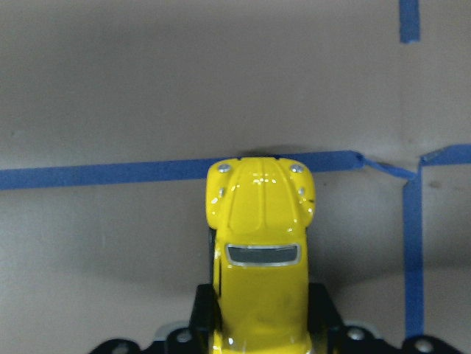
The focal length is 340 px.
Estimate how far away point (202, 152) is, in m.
0.17
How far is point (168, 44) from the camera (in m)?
0.17
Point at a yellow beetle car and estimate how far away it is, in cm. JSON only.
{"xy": [260, 203], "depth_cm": 14.3}
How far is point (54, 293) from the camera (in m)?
0.18
